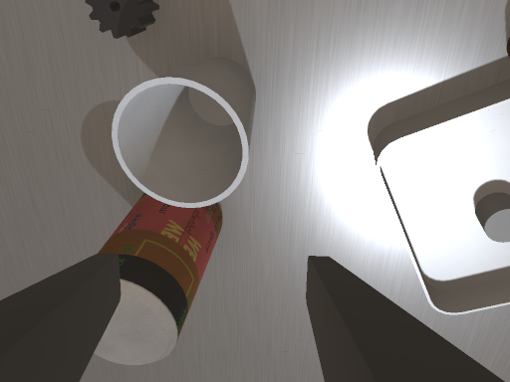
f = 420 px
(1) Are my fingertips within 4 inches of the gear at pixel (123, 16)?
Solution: Nope
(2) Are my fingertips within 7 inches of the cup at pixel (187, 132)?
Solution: Yep
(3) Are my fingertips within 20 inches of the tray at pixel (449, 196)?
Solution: Yep
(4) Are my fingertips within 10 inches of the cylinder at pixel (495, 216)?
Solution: Yep
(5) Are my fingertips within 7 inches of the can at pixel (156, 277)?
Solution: Yep
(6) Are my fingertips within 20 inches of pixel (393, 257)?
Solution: Yep
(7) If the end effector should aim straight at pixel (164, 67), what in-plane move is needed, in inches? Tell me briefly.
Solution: Depth aside, aligning with pixel (164, 67) needs a move of 1.7 inches left and 3.0 inches up.
